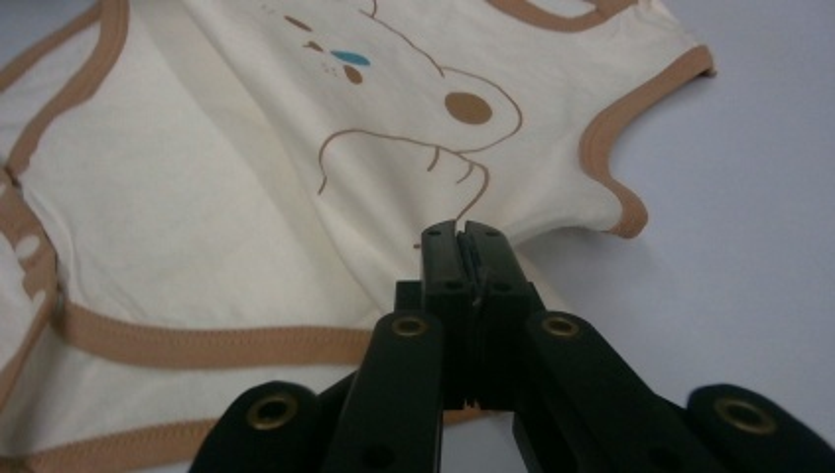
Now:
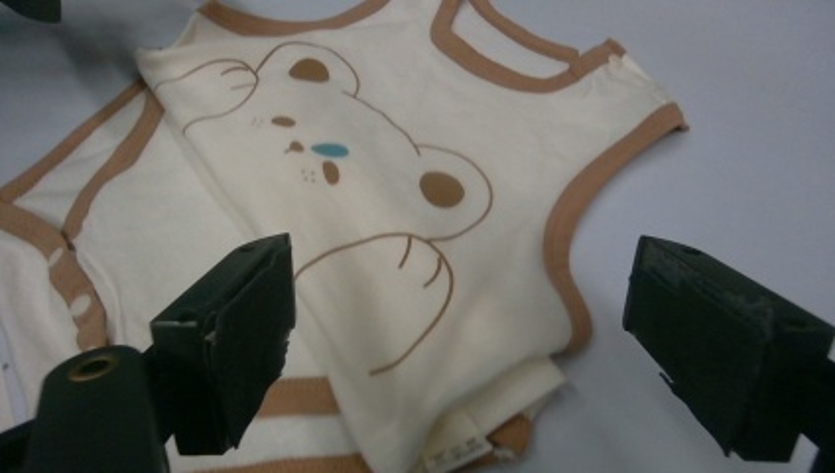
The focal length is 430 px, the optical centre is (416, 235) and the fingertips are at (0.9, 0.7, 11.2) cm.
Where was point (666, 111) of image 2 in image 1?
[696, 53]
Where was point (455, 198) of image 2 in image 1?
[483, 116]
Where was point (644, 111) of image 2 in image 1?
[674, 54]
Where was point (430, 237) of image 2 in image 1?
[458, 150]
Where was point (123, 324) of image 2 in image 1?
[77, 266]
